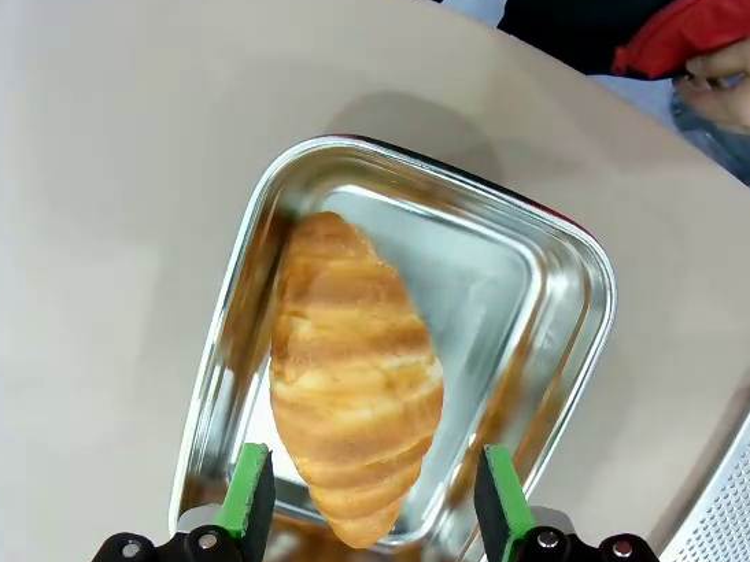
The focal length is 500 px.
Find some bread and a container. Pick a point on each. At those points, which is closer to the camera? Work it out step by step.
Bread: at (357, 379), depth ~ 17.6 cm
Container: at (509, 283), depth ~ 20.6 cm
Compare the depths: 17.6 < 20.6
Answer: bread
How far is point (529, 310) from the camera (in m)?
0.21
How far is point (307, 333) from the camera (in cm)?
17.6
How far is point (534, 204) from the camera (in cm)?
15.0
